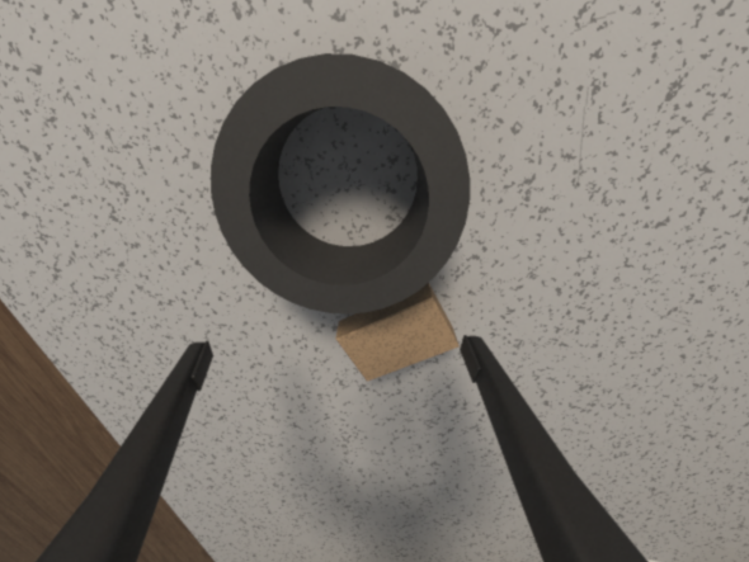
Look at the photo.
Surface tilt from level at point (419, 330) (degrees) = 0 deg
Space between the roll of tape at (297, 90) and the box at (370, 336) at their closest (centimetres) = 2.2 cm
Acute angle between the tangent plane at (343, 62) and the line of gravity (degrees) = 90 deg
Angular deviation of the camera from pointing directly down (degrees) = 29 deg
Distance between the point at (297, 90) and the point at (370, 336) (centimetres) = 13.8 cm
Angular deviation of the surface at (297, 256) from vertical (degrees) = 0 deg
